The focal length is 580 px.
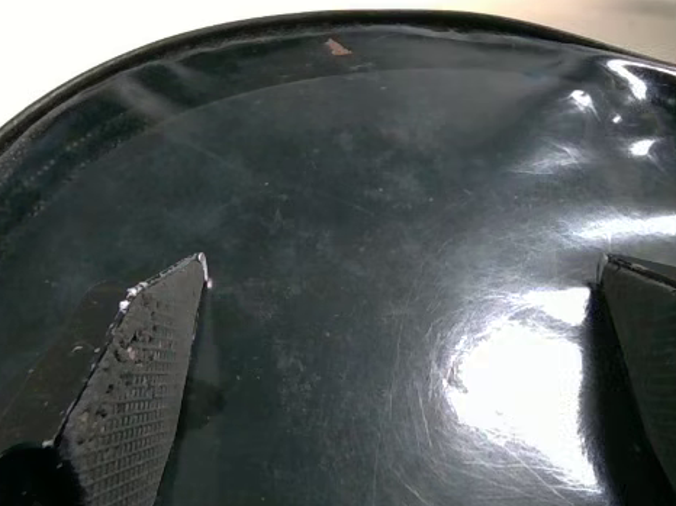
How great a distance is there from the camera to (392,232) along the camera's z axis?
0.11 m

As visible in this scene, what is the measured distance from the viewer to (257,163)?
121 millimetres

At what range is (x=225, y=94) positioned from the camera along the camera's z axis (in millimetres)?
130

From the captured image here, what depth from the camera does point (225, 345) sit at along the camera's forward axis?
10.0 cm

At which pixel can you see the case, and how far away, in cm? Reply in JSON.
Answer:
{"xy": [393, 245], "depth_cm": 11.1}

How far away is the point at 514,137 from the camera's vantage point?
0.12 metres

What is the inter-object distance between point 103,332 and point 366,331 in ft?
0.15

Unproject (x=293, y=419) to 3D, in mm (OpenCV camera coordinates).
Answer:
(-7, 27, 94)

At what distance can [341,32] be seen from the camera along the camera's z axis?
13.7 cm

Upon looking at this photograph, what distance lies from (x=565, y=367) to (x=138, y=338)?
6.9cm

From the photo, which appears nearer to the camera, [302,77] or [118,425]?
[118,425]

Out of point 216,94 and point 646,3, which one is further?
point 646,3

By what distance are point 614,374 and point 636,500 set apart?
0.78 inches

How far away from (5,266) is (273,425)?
0.189 ft

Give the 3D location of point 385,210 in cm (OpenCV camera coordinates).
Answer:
(0.9, -0.9, 11.5)

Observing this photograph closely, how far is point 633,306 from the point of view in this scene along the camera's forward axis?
0.09 meters

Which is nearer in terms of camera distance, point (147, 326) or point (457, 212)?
point (147, 326)

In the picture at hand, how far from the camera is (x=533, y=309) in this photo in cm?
10.3
